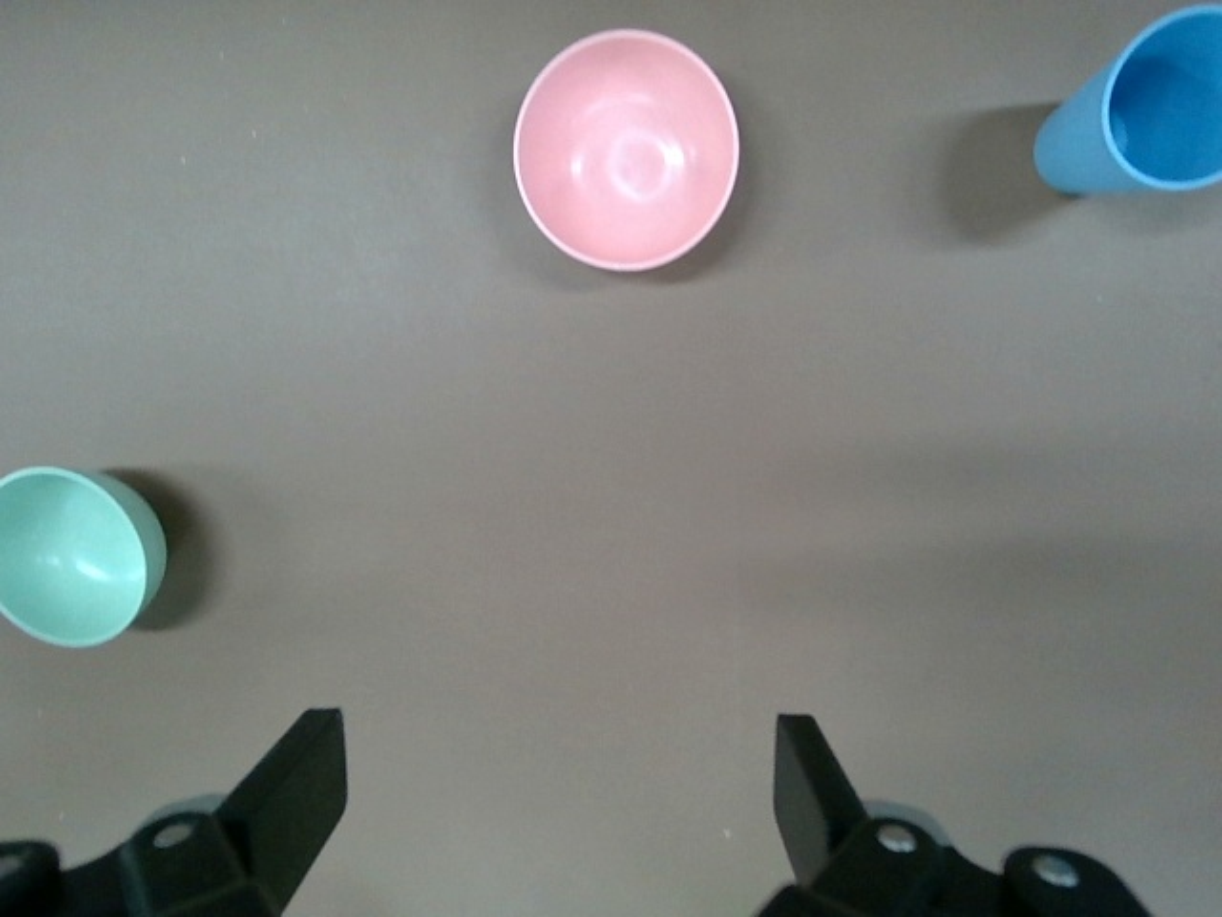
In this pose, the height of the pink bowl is 5 cm.
